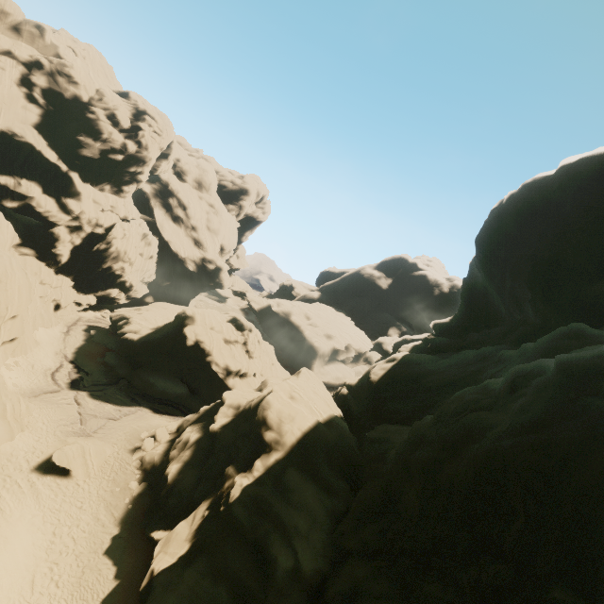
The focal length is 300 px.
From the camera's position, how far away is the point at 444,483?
43.9 ft

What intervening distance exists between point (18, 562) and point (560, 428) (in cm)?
2729

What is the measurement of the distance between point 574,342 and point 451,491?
13.9m

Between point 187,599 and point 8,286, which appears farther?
point 8,286

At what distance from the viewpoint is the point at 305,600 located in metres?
15.7

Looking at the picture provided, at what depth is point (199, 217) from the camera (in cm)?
7862

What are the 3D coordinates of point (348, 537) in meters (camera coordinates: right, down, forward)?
(2.81, 14.17, 18.17)

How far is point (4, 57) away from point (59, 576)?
210 feet

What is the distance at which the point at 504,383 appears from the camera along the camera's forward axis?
15.4 metres

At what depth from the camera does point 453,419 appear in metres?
15.7

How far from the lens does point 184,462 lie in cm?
2445

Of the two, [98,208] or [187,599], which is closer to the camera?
[187,599]

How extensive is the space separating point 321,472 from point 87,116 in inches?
2430

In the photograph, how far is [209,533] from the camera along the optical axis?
59.6 ft

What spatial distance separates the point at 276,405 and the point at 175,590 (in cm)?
1252

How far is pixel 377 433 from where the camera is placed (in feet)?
82.1

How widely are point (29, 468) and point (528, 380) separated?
32.9 meters

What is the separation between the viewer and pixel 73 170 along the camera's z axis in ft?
155

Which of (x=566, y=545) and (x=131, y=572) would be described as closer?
(x=566, y=545)

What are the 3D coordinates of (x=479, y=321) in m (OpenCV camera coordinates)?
(24.06, 2.62, 40.84)

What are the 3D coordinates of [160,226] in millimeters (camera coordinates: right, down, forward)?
(-32849, -17468, 70312)

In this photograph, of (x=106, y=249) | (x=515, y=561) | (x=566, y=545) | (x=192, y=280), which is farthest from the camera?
(x=192, y=280)

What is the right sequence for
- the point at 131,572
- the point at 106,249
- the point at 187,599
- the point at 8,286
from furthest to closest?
the point at 106,249 > the point at 8,286 > the point at 131,572 > the point at 187,599
